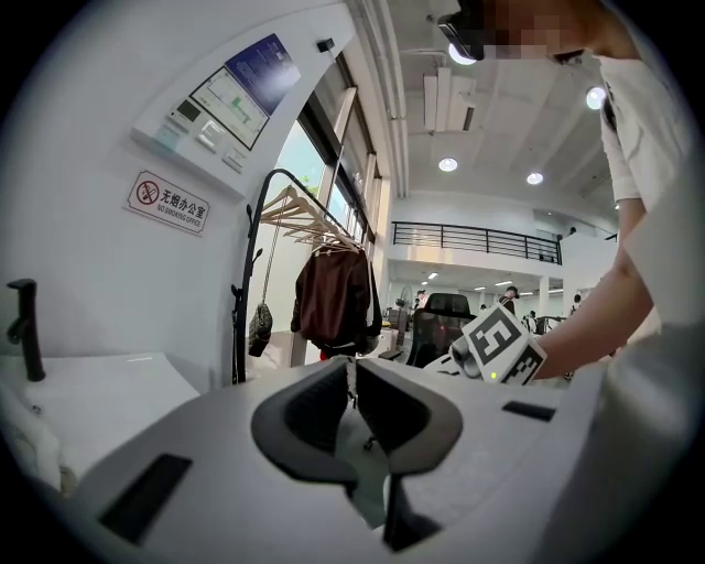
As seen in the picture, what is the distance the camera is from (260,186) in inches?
22.32

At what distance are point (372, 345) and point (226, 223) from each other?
47.02 inches

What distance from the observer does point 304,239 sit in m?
1.111

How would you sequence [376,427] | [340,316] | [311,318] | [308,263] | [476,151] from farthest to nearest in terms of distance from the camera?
1. [476,151]
2. [308,263]
3. [311,318]
4. [340,316]
5. [376,427]

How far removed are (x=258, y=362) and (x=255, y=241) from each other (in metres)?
1.354

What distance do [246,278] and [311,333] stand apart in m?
0.731

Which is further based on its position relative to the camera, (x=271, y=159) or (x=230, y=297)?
(x=271, y=159)

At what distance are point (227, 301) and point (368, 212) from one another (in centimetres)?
336.3

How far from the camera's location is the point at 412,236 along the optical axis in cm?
523.3

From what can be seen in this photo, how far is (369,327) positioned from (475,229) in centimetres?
566.2

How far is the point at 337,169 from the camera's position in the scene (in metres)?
1.710

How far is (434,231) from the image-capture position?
5.026 meters

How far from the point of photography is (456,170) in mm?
4304

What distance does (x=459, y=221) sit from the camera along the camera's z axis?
4789mm

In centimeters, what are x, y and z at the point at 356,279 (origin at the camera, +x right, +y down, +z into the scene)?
(3.6, 1.1, 102.9)

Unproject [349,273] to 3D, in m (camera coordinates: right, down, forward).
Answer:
(-0.005, -0.024, 1.047)

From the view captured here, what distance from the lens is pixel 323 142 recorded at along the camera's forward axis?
1461mm

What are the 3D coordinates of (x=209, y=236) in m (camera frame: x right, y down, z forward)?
(-0.467, -0.137, 0.444)

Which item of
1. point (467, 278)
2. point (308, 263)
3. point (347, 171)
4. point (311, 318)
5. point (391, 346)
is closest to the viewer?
point (311, 318)

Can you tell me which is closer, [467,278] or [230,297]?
[230,297]

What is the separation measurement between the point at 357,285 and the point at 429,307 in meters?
0.692

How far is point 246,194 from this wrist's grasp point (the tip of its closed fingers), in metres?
0.667

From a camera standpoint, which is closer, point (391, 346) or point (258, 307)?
point (258, 307)

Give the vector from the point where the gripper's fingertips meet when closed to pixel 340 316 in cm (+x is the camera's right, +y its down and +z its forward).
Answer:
(-6.9, 19.5, 91.4)

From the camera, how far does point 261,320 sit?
570 mm

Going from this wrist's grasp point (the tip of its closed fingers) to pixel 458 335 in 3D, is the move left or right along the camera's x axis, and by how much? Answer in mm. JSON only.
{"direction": "right", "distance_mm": 805}

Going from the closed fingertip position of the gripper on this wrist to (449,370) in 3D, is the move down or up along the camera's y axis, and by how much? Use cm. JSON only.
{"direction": "down", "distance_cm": 7.3}
